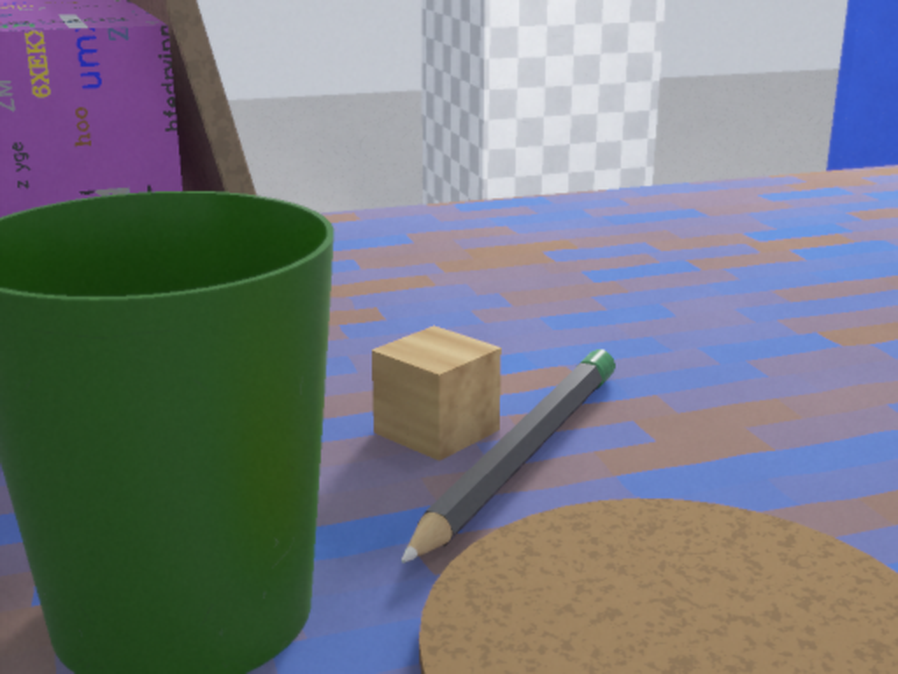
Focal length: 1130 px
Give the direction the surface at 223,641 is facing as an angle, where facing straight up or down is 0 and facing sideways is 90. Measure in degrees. 84
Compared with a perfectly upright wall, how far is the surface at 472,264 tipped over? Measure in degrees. 90
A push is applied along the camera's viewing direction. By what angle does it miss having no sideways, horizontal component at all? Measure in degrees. 69
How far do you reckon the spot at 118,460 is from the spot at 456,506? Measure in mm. 75
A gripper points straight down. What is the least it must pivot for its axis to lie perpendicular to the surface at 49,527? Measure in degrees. 84
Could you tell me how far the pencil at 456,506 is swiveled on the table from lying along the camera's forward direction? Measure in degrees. 27
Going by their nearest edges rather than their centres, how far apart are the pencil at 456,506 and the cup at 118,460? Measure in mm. 16
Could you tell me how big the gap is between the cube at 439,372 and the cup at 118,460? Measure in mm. 45
